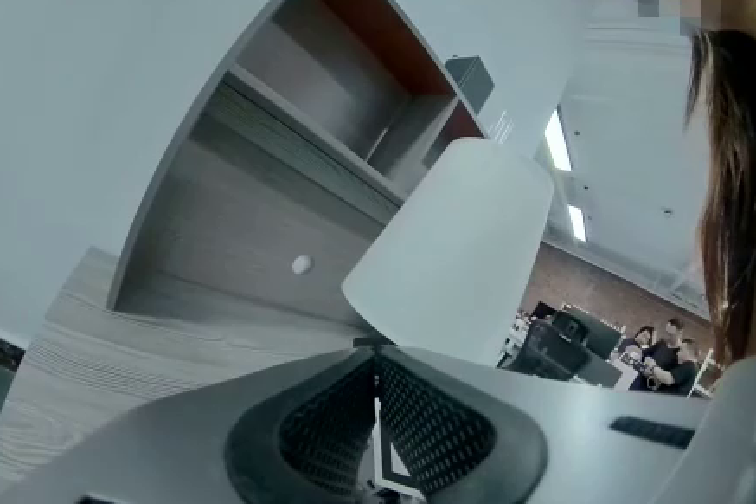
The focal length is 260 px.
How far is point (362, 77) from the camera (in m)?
0.445
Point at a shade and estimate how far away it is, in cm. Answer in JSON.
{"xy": [440, 283], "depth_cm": 17.6}
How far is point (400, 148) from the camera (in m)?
0.462
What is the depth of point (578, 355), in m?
1.509
